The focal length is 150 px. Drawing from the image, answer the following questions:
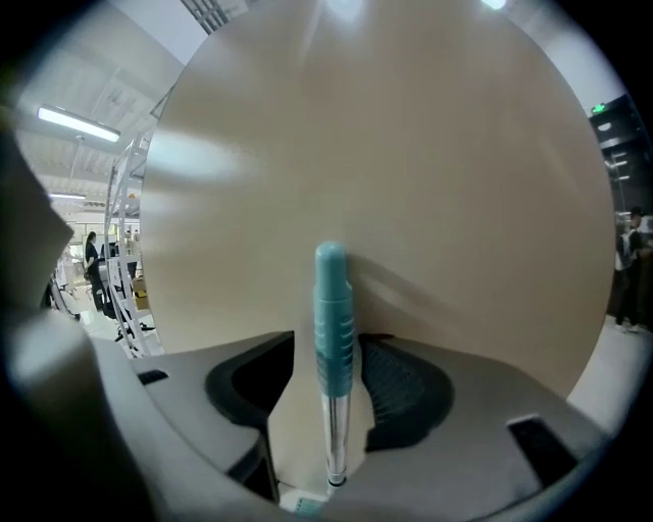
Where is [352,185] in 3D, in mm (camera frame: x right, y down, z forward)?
(16, -48, 94)

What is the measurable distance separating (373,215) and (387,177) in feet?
0.087

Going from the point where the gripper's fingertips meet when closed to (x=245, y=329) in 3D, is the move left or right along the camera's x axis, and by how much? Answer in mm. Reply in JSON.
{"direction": "left", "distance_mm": 64}

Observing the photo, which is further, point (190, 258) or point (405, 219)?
point (190, 258)

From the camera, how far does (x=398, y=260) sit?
0.092 m

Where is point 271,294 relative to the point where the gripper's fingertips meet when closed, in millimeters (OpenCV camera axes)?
(-34, -26, 4)

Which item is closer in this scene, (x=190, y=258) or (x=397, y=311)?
(x=397, y=311)

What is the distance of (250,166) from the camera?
0.354 ft

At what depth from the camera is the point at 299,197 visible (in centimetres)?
10.2

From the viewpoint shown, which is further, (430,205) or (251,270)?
(251,270)

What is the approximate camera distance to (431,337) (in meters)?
0.091

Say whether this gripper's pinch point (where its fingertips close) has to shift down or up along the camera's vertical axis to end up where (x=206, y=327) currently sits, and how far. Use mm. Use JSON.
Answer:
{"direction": "down", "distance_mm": 19}

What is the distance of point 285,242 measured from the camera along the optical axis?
10.6cm

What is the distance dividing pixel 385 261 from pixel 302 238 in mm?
56

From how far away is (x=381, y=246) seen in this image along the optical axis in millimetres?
94

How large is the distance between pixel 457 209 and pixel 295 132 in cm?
12.8

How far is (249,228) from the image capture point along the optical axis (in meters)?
0.111

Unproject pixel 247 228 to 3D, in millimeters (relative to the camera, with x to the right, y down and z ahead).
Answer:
(-62, -23, 111)

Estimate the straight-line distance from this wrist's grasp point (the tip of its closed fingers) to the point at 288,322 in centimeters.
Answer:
2.3

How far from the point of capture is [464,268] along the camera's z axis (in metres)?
0.082

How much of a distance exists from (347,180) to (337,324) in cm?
8.9

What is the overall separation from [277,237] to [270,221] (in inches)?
0.49

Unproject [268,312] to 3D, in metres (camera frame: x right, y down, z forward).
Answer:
(-0.045, 0.042, 0.112)

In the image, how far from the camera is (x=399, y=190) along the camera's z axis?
0.287ft

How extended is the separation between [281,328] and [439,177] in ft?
0.509
